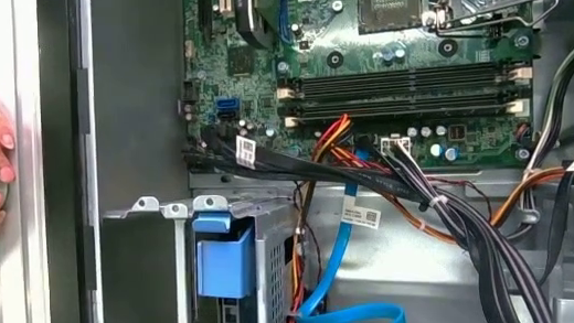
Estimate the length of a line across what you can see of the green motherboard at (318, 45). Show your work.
Physical size ≈ 24.5 cm
Edges: (184, 45), (537, 45)
Size in the image = 537 − 184 = 353 px
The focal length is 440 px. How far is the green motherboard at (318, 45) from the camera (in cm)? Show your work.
Distance = focal length × physical size ÷ size in the image = 440 × 24.5 ÷ 353 = 30.5 cm
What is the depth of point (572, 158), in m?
0.277
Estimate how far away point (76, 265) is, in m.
0.210
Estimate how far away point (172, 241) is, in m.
0.341
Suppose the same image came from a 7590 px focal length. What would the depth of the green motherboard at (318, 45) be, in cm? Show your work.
Distance = focal length × physical size ÷ size in the image = 7590 × 24.5 ÷ 353 = 526.8 cm
